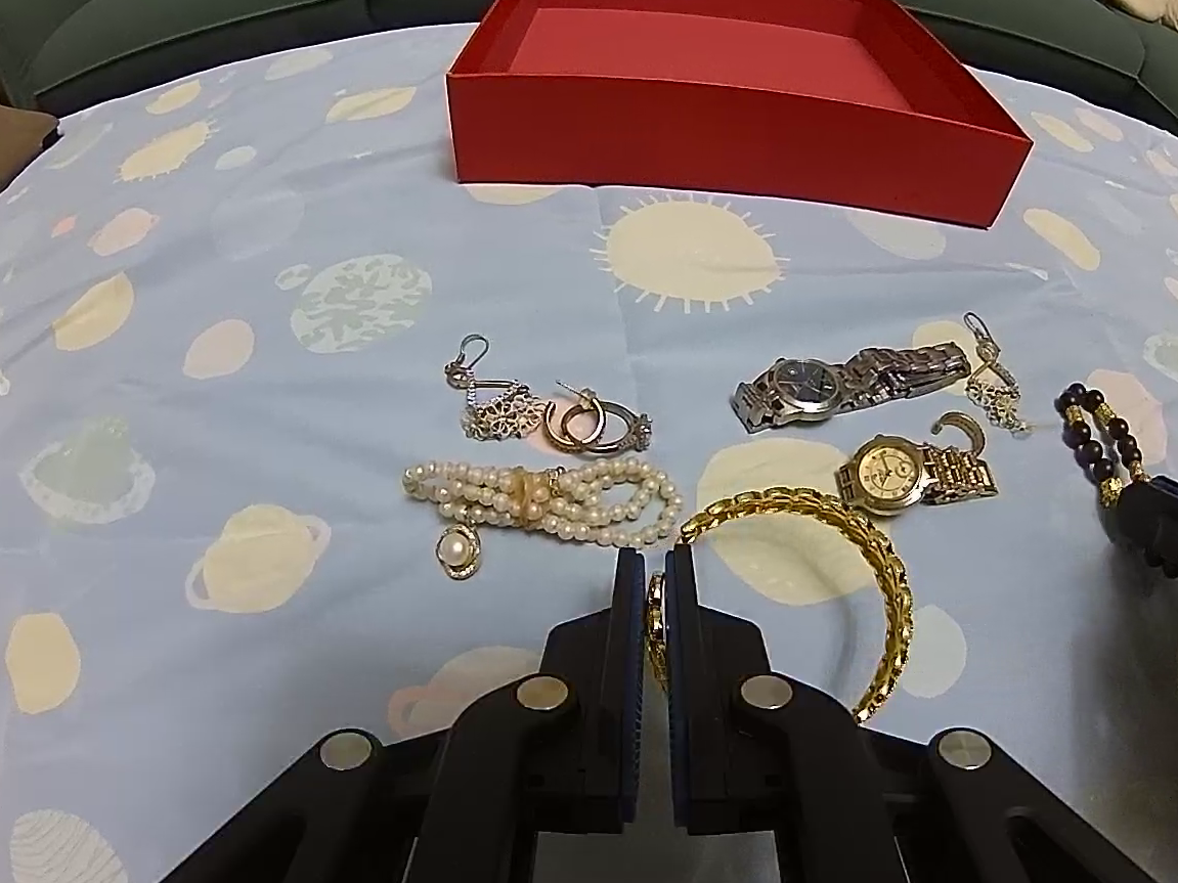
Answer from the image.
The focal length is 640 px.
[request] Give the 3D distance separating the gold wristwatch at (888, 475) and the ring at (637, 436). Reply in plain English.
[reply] Somewhere around 7.0 cm.
